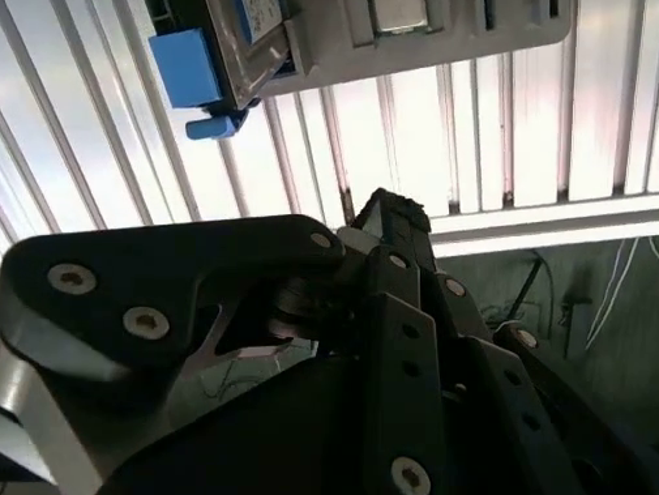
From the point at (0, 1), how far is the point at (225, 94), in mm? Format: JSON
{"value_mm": 248}
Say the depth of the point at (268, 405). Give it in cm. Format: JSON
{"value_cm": 7.4}
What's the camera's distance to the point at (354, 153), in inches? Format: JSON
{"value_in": 14.7}
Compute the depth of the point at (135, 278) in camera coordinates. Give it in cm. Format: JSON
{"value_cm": 8.0}
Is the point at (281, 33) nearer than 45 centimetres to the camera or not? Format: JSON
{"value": true}
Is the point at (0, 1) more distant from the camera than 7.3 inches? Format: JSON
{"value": true}
